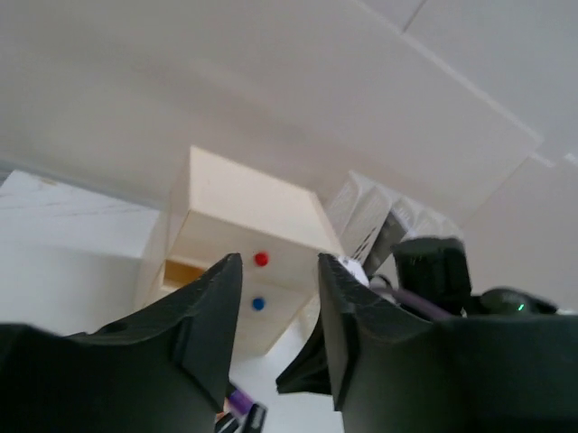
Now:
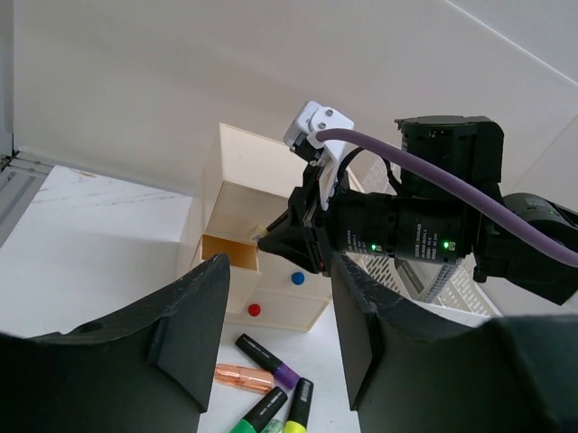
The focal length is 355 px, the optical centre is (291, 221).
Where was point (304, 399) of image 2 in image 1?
[255, 426]
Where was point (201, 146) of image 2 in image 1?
[171, 161]
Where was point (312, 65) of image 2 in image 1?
[286, 92]
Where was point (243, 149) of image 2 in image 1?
[212, 174]
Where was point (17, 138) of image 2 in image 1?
out of view
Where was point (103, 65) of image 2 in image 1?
[74, 74]
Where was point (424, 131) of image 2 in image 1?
moved
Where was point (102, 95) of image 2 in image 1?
[71, 103]
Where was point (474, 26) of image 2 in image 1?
[439, 71]
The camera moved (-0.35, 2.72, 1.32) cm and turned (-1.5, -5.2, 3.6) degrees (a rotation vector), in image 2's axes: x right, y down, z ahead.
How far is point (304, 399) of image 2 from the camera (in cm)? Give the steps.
Match in image 1: (255, 426)
Lens distortion: small
Without the rotation = (255, 426) rotated by (1.5, 5.2, -3.6) degrees = (300, 414)
Shift in y = 414 - 399 = 15 px
Pixels from centre = 414 - 221 = 193 px
Depth = (focal length * move down - pixels from centre * move ahead) / shift = (355 * 2.72 - 193 * 1.32) / 15 = (965.6 - 254.76) / 15 = 710.84 / 15 = 47.4 cm
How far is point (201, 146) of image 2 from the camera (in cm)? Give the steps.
Match in image 1: (171, 161)
Lens distortion: small
Without the rotation = (171, 161) rotated by (1.5, 5.2, -3.6) degrees = (202, 160)
Shift in y = 160 - 146 = 14 px
Pixels from centre = 160 - 221 = -61 px
Depth = (focal length * move down - pixels from centre * move ahead) / shift = (355 * 2.72 - (-61) * 1.32) / 14 = (965.6 - (-80.52)) / 14 = 1046.12 / 14 = 74.7 cm
